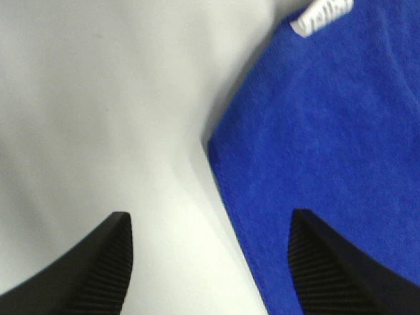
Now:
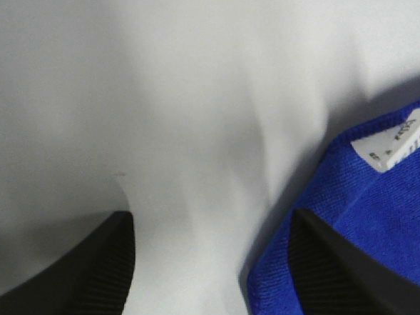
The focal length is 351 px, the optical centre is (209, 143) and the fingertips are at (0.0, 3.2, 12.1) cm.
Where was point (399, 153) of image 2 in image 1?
[313, 12]
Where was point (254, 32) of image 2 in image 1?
out of view
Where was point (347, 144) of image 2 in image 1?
[287, 24]
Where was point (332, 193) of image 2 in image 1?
[275, 67]
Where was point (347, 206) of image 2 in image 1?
[289, 80]
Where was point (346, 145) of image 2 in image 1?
[286, 25]
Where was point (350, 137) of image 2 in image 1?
[290, 19]
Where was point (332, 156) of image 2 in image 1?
[275, 36]
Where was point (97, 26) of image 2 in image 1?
out of view
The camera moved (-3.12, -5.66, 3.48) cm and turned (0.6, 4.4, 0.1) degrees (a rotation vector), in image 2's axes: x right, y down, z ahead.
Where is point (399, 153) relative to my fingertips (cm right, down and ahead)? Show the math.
Match in image 1: (313, 12)
Lens distortion: small
Without the rotation = (313, 12) rotated by (-0.6, -4.4, -0.1) degrees = (284, 19)
Parallax in y = 19 - 153 = -134 px
Pixels from centre = 19 - 143 = -124 px
Depth = (focal length · move down - pixels from centre · move ahead) / parallax = (351 · (-5.66) - (-124) · 3.48) / (-134) = (-1986.66 - (-431.52)) / (-134) = -1555.14 / (-134) = 11.6 cm
Right of the camera = (x - centre x) · depth / focal length = (399 - 209) · 11.6 / 351 = 6.3 cm
Down from the camera = (y - centre y) · depth / focal length = (153 - 143) · 11.6 / 351 = 0.3 cm
From the fingertips = (right, down, depth) - fingertips = (6.3, 0.3, 11.6) - (0.0, 3.2, 12.1) = (6.3, -2.9, -0.5) cm
Between the fingers? no
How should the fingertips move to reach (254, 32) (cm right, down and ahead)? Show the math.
Match in image 1: out of view, so can't triangulate
Estimated depth ≈ 12.6 cm
Right of the camera = (x - centre x) · depth / focal length = (254 - 209) · 12.6 / 351 = 1.6 cm
Down from the camera = (y - centre y) · depth / focal length = (32 - 143) · 12.6 / 351 = -4.0 cm
From the fingertips = (right, down, depth) - fingertips = (1.6, -4.0, 12.6) - (0.0, 3.2, 12.1) = (1.6, -7.2, 0.5) cm
Between the fingers? no
